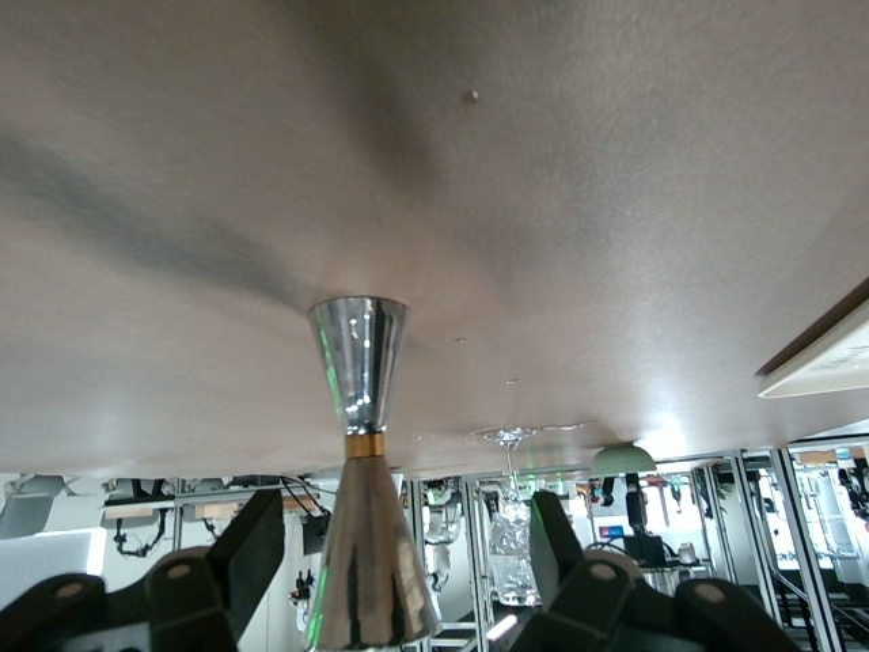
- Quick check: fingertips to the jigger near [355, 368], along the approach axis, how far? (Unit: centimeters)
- 4.0 centimetres.
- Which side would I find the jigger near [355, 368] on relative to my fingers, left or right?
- Left.
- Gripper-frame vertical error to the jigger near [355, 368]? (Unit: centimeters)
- Up 4.5 centimetres.
